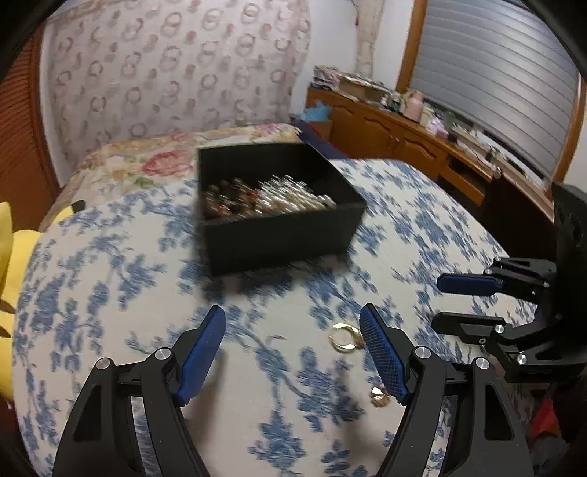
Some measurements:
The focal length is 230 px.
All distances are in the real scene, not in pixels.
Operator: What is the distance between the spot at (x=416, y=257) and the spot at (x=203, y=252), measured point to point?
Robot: 216 mm
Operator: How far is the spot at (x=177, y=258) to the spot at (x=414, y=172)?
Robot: 441 mm
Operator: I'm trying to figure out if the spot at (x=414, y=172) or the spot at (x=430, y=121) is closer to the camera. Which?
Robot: the spot at (x=414, y=172)
